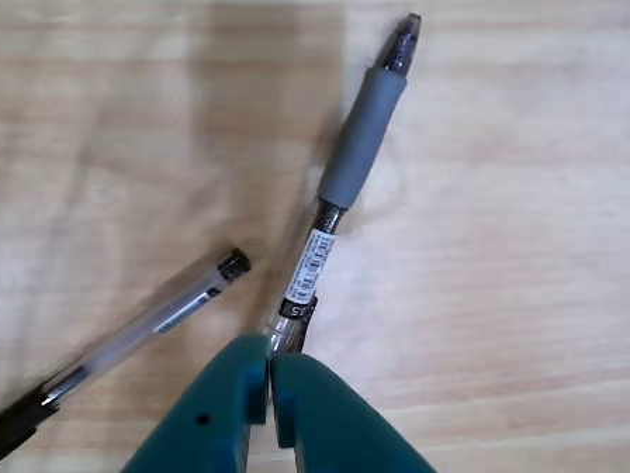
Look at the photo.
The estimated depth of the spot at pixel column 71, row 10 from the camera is 13.0 centimetres.
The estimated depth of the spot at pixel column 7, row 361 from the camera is 14.0 centimetres.
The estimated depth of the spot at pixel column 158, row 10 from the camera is 13.4 centimetres.
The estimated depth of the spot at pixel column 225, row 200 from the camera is 14.3 centimetres.
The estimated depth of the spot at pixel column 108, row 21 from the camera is 13.2 centimetres.
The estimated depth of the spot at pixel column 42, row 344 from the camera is 14.1 centimetres.
